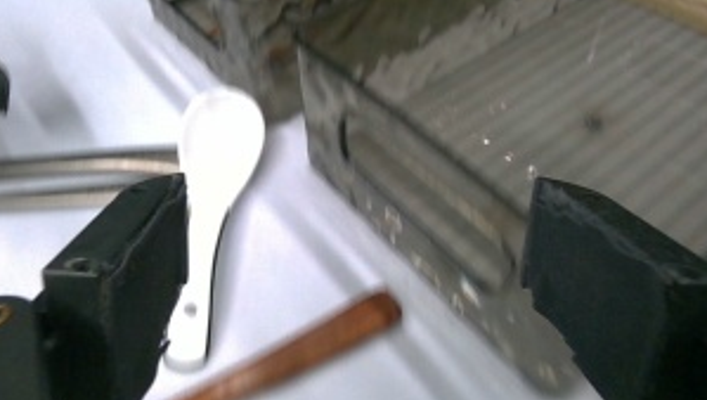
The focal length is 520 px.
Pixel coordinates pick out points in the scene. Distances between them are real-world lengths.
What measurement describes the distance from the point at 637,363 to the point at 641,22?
12.33 inches

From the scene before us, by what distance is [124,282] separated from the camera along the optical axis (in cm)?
6.5

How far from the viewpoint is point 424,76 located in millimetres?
284

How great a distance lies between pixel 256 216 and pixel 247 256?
0.022 m

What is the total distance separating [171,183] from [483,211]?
0.100 metres

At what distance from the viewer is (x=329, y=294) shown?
0.215 metres

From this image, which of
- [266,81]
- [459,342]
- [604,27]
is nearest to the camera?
[459,342]

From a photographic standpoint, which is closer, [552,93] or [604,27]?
[552,93]

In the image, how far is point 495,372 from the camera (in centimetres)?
19.7

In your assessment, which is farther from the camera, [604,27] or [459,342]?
[604,27]

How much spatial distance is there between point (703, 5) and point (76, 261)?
0.370 m

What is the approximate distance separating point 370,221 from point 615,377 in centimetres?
15.5

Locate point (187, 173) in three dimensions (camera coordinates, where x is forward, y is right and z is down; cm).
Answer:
(24.0, -7.9, -1.2)

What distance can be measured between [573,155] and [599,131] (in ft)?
0.075

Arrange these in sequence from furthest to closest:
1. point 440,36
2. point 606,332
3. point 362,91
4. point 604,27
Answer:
point 604,27 > point 440,36 > point 362,91 > point 606,332

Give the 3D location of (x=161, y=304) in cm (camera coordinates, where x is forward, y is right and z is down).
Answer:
(8.0, -3.0, 1.7)

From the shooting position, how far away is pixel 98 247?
2.63 inches

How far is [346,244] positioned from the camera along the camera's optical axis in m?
0.229

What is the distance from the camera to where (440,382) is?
0.195 m

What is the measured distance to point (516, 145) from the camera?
0.264 metres

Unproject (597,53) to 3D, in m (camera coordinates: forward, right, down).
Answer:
(0.307, 0.141, -0.086)

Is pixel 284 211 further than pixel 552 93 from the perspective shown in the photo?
No

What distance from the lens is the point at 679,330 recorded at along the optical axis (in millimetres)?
70
